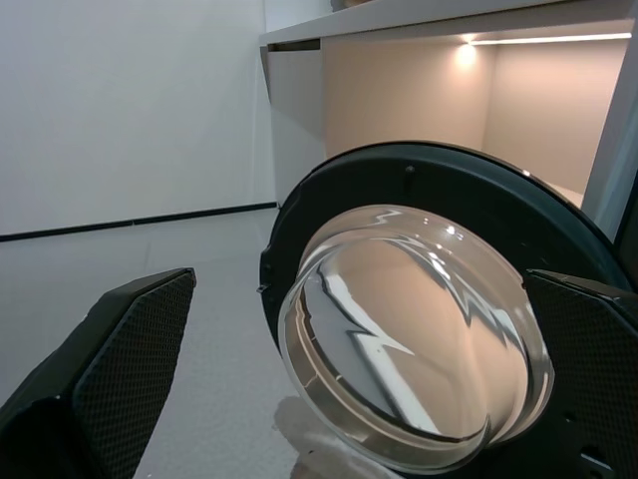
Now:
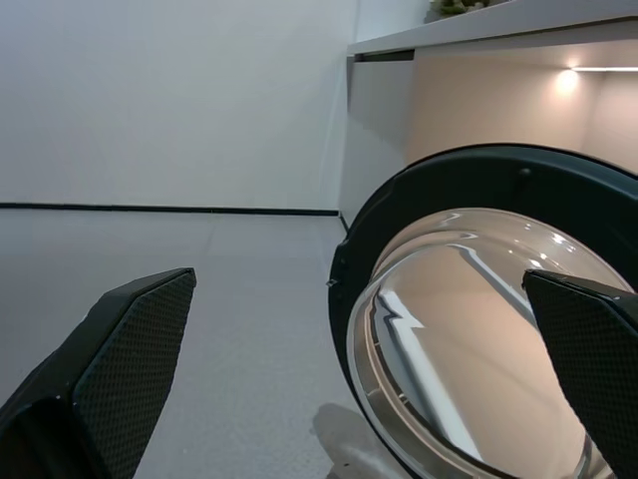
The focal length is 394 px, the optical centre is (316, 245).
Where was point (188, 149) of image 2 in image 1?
[109, 161]
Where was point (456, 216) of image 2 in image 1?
[361, 214]
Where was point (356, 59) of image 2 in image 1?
[269, 49]
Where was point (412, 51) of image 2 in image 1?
[318, 40]
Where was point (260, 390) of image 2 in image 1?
[219, 397]
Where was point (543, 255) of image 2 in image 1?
[439, 246]
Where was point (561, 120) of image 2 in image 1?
[466, 91]
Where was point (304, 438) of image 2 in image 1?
[267, 436]
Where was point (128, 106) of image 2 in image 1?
[32, 124]
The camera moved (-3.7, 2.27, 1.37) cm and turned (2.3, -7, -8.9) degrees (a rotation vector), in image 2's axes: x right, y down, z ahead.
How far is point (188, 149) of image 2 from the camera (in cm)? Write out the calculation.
In image 1: (109, 161)
Lens distortion: small
Without the rotation = (109, 161) rotated by (-2.3, 7, 8.9) degrees = (181, 156)
Disparity in x = 181 - 188 = -7 px, too small to triangulate
Depth by eye ≈ 147.5 cm
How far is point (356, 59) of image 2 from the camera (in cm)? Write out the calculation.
In image 1: (269, 49)
Lens distortion: small
Without the rotation = (269, 49) rotated by (-2.3, 7, 8.9) degrees = (347, 68)
Disparity in x = 347 - 356 = -9 px, too small to triangulate
Depth by eye ≈ 135.3 cm
